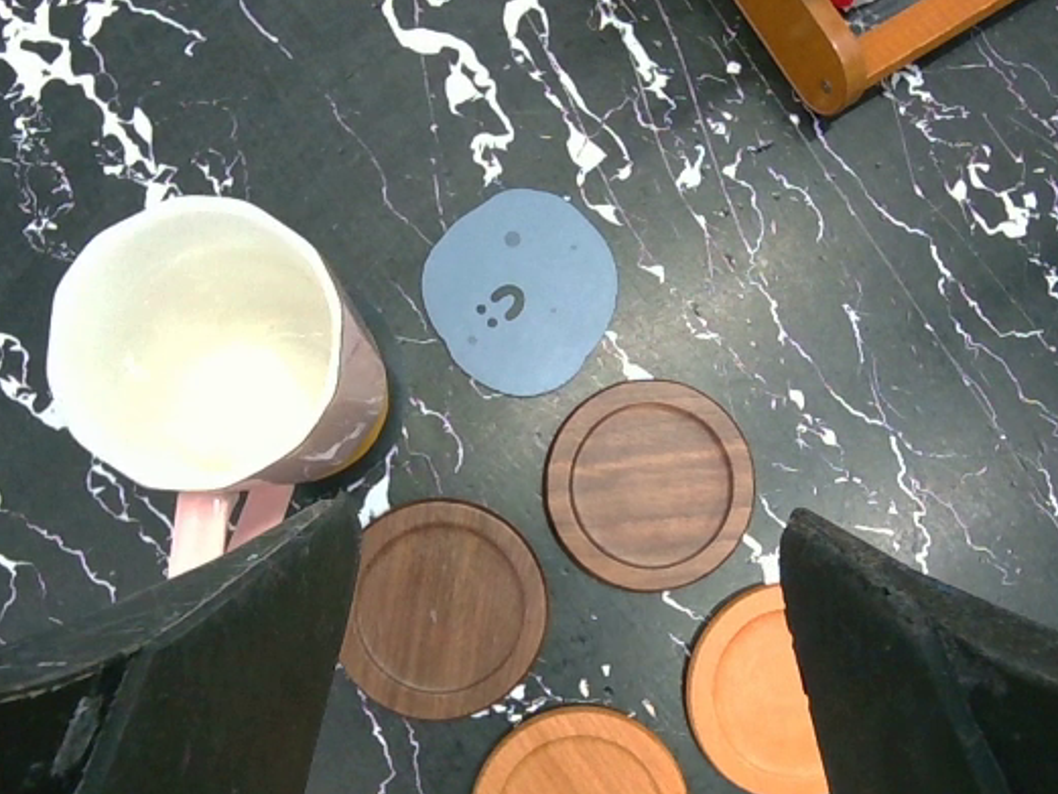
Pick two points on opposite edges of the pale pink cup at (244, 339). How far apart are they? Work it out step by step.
True span ≈ 8.2 cm
Endpoints: (87, 449), (334, 278)
Span in pixels = √((334 - 87)² + (449 - 278)²) = 300 px
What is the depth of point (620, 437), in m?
0.337
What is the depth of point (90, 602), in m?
0.323
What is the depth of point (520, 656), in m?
0.325
